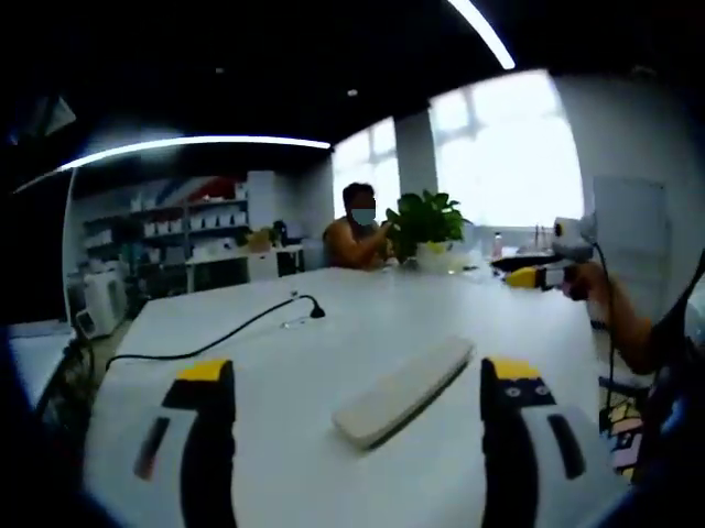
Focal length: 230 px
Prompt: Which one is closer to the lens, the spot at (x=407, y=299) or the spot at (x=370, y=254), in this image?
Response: the spot at (x=407, y=299)

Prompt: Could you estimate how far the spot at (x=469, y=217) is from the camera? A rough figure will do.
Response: 239 centimeters

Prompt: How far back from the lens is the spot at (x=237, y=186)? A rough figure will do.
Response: 427 centimeters

